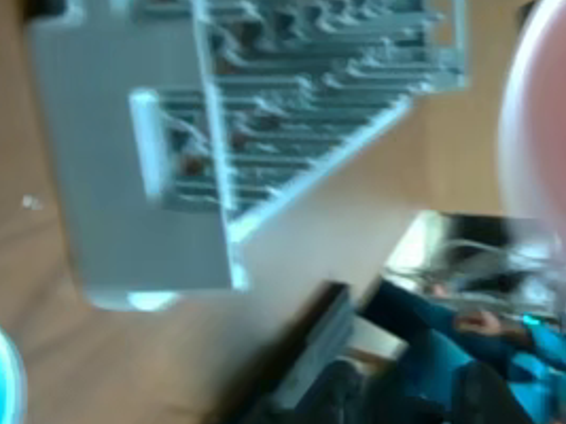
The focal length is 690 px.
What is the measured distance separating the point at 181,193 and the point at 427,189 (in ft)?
2.185

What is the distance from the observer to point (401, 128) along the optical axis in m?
0.891

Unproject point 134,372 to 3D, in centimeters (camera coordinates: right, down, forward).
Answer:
(-9.0, 10.0, 46.6)

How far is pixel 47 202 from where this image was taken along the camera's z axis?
0.393 metres

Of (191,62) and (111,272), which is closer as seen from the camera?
(191,62)

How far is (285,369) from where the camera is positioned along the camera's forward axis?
0.613m

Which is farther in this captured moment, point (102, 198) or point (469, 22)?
point (469, 22)

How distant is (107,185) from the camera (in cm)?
38.6

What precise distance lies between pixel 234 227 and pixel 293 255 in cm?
28.2

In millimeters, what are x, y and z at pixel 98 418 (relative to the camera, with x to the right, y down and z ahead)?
(-106, 121, 441)

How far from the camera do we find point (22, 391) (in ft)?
1.282

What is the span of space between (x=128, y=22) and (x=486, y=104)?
64.9cm

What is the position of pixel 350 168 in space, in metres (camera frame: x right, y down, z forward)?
(0.075, -0.048, 0.750)

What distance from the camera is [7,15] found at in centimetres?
35.9

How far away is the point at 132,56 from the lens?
13.77 inches

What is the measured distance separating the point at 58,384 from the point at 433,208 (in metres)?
0.683

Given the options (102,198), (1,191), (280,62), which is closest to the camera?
(1,191)

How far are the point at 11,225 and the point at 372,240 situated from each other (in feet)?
1.656

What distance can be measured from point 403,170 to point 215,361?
44.3cm

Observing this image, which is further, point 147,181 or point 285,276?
point 285,276

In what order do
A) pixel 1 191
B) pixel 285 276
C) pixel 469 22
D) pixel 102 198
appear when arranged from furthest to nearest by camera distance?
pixel 469 22, pixel 285 276, pixel 102 198, pixel 1 191

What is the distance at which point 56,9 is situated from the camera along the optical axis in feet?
1.191

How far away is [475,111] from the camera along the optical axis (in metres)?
0.899
